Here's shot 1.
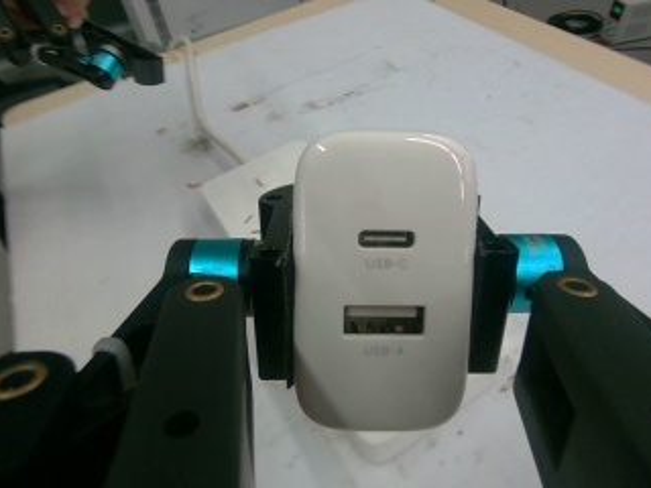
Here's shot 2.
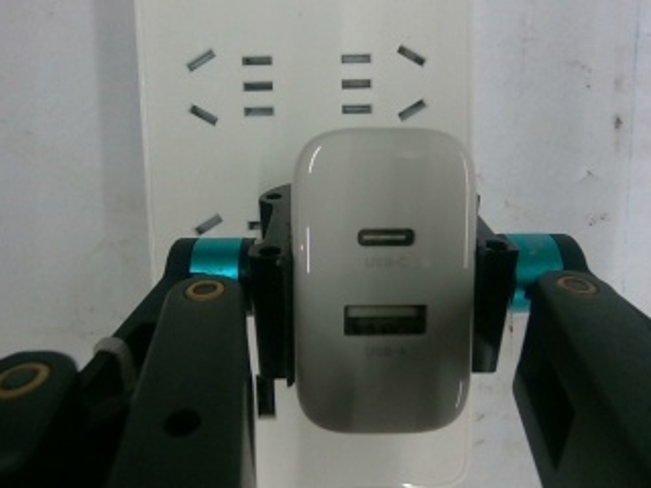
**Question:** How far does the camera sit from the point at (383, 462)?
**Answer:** Approx. 12.3 cm.

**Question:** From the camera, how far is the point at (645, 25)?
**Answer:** Approx. 14.0 cm.

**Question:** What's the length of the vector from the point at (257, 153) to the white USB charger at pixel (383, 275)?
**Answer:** Approx. 5.3 cm.

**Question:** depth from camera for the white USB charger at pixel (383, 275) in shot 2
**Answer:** Approx. 8.1 cm.

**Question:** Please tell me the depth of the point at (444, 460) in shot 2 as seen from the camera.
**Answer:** Approx. 12.3 cm.

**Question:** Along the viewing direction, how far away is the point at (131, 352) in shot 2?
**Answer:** Approx. 7.2 cm.

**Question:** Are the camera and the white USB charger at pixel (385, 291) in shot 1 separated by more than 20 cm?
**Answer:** No.

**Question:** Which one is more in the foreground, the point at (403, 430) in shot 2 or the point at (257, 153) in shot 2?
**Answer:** The point at (403, 430) in shot 2.

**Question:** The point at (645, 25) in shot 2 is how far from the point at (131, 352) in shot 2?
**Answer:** Approx. 17.5 cm.

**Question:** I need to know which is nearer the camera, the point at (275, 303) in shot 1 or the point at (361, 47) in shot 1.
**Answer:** The point at (275, 303) in shot 1.

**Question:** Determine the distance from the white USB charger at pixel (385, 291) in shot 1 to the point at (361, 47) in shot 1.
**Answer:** Approx. 46.0 cm.

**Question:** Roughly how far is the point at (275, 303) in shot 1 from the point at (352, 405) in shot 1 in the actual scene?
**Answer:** Approx. 2.5 cm.

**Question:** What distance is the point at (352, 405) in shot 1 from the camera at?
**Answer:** Approx. 8.7 cm.

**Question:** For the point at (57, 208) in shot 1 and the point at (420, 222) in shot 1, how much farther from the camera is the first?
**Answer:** Approx. 28.9 cm.

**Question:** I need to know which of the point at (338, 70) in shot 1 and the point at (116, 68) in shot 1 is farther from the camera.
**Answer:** The point at (338, 70) in shot 1.

